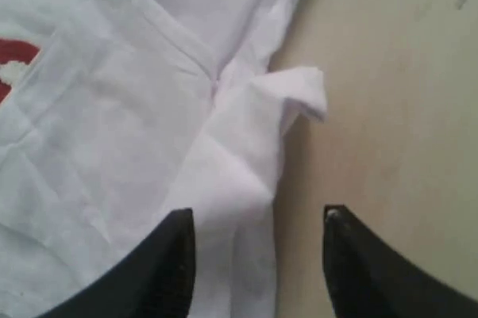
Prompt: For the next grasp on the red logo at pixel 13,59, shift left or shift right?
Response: Left.

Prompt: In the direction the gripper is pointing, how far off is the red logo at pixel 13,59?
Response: 131 mm.

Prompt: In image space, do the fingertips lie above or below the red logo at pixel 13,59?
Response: Below.

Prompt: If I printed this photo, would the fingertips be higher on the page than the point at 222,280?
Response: Yes.

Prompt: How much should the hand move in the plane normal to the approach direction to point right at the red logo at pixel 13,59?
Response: Left by 142 mm / up by 31 mm.

